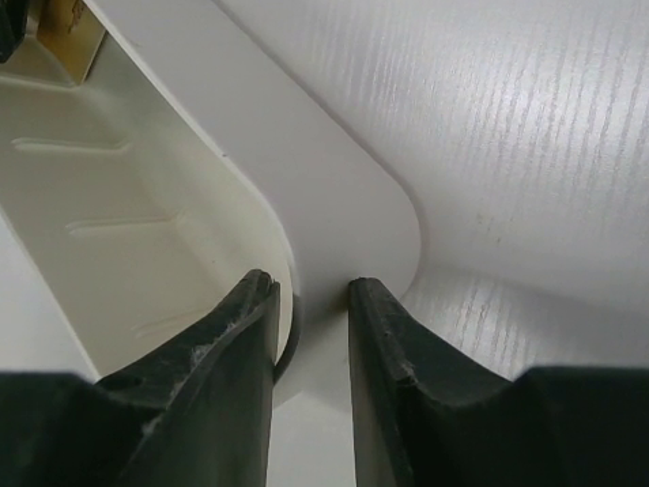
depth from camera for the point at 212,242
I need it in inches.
The camera is 9.1 inches from the point at 212,242.
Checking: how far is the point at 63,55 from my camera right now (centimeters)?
Somewhere near 27.7 centimeters.
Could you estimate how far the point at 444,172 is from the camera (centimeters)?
I'd say 17.7 centimeters.
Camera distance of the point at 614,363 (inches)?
6.2 inches from the camera.
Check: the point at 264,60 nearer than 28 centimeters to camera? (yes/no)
yes
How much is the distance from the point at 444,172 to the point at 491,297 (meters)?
Just about 0.045 meters.
